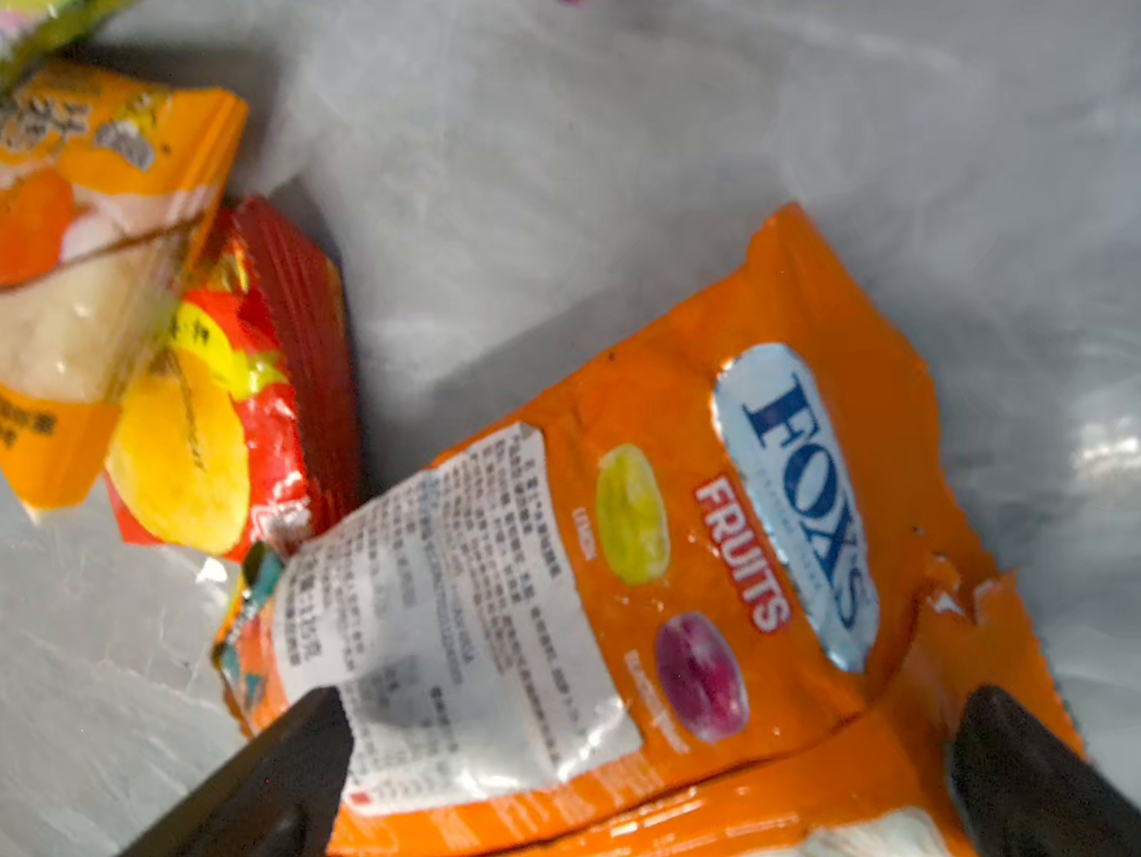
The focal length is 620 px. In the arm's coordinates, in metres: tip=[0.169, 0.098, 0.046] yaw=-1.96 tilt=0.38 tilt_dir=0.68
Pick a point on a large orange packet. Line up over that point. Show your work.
Large orange packet: pixel (697, 546)
Going straight down, the gripper lands at: (643, 720)
Gap right in the picture ~ 0.008 m
Gap up in the picture ~ 0.029 m
Picture right, in the arm's axes = (cos(yaw), sin(yaw)) = (cos(-1.96), sin(-1.96)) = (-0.379, -0.925)
Picture up, in the arm's axes = (-sin(yaw), cos(yaw)) = (0.925, -0.379)
Move = gap right * picture right + gap up * picture up = 0.008 * (-0.379, -0.925) + 0.029 * (0.925, -0.379) = (0.024, -0.018) m
Target = tip + move = (0.169, 0.098) + (0.024, -0.018) = (0.193, 0.080) m
Distance to move = sqrt(0.024**2 + (-0.018)**2) = 0.030 m
Lined up before moving (within 0.02 m)? 0.030 >= 0.02, so no
